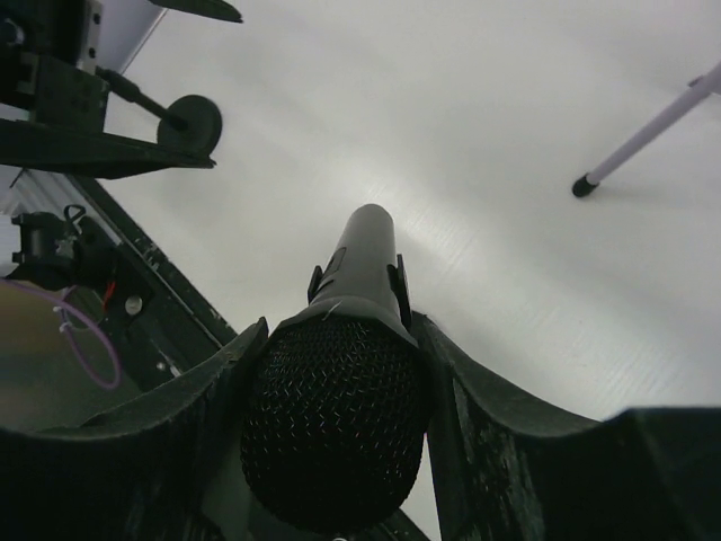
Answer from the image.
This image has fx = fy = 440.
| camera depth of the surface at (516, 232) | 48.2 centimetres. |
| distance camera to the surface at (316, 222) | 56.5 centimetres. |
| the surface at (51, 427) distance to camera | 65.2 centimetres. |
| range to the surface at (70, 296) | 68.2 centimetres. |
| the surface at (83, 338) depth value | 66.1 centimetres. |
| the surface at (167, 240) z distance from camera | 64.1 centimetres. |
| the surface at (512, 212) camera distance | 48.7 centimetres. |
